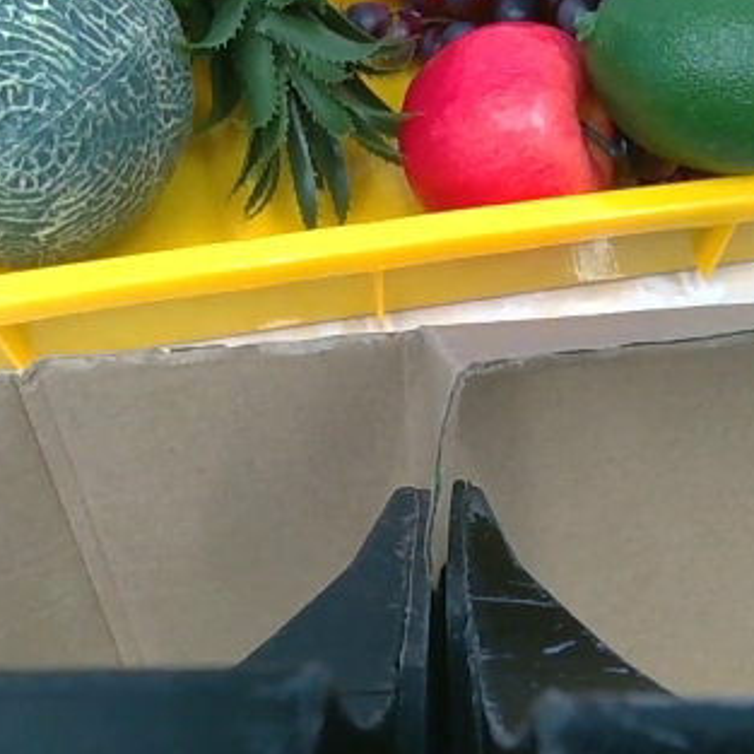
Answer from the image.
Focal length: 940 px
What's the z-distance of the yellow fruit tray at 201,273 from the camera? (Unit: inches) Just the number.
11
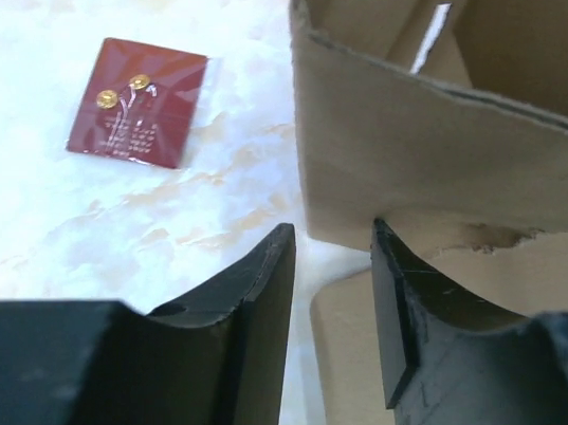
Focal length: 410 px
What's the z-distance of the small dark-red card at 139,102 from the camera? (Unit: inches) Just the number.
9
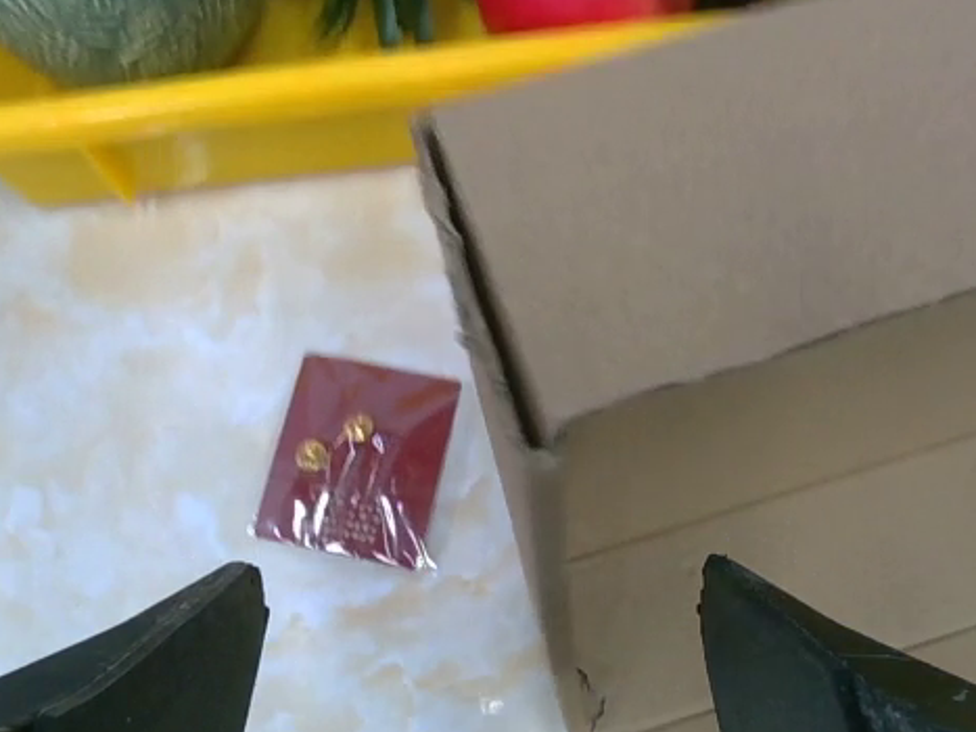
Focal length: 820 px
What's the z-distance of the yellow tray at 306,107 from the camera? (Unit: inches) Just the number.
10
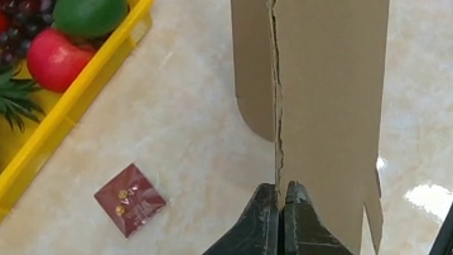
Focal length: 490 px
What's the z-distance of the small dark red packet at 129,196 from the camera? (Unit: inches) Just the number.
23
